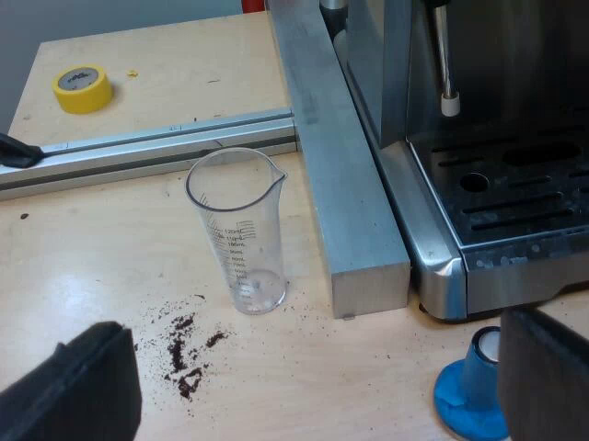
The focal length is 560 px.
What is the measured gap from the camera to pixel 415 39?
0.362 meters

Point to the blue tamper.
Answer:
(471, 390)

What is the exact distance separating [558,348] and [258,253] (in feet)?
0.822

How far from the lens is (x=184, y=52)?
0.637 meters

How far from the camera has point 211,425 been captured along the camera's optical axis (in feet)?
1.105

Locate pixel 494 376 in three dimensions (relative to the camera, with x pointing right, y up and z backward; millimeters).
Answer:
(96, -71, -280)

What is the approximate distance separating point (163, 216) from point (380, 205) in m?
0.187

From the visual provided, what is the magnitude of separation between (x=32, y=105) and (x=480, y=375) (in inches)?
20.59

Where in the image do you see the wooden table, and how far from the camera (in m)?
(92, 248), 0.443 m

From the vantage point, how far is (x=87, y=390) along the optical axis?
93 millimetres

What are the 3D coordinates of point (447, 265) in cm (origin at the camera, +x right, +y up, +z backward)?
(8.7, -1.9, -33.4)

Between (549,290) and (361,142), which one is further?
(361,142)

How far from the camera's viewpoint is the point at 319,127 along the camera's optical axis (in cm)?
44.3

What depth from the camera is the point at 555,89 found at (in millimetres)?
407

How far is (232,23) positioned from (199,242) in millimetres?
353

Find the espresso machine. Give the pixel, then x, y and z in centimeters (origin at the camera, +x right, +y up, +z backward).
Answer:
(515, 210), at (13.7, 1.5, -35.8)

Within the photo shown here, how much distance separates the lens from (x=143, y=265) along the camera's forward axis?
0.427m

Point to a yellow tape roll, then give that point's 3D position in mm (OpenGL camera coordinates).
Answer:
[83, 89], at (-218, 145, -560)

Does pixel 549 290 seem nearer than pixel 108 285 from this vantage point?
Yes

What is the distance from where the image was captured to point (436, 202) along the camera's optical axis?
0.368m

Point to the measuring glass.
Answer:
[241,235]

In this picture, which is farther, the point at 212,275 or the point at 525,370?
the point at 212,275
